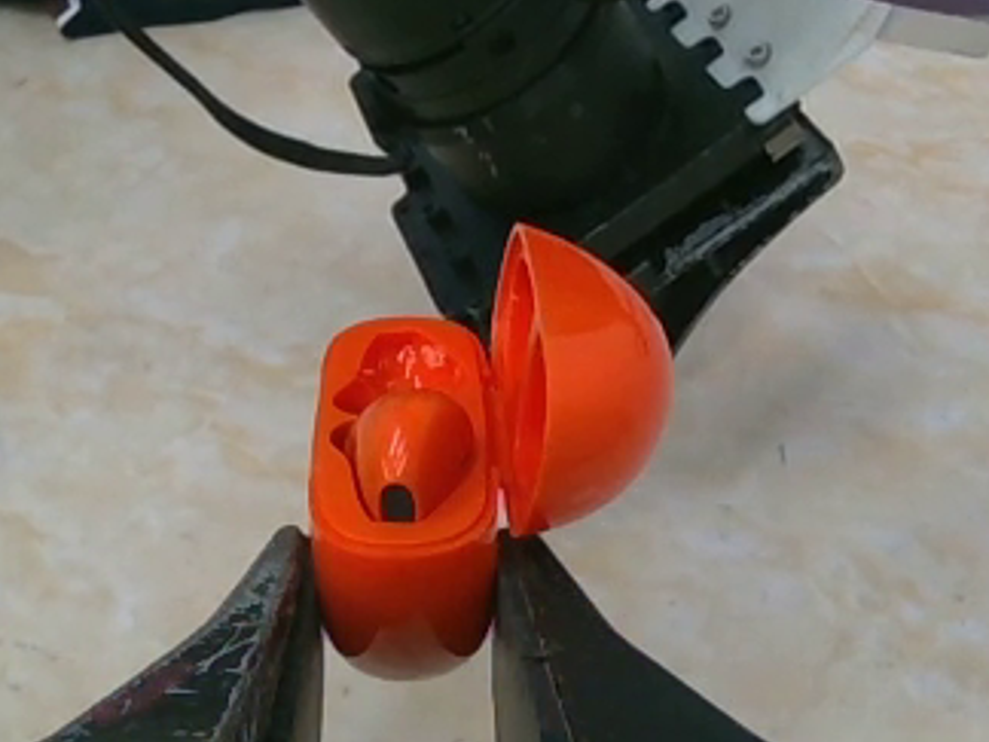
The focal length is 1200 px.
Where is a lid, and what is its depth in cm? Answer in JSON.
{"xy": [581, 358], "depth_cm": 12.1}
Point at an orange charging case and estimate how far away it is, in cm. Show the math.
Pixel: (444, 441)
Edges: (319, 589), (609, 271)
Size in pixels = sqrt((609 - 319)**2 + (589 - 271)**2) = 430 px
True size ~ 4.6 cm
Distance from the camera = focal length * true size / size in pixels = 1200 * 4.6 / 430 = 12.8 cm
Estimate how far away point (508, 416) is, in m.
0.13
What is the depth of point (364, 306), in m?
0.42
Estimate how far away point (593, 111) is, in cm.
25.9
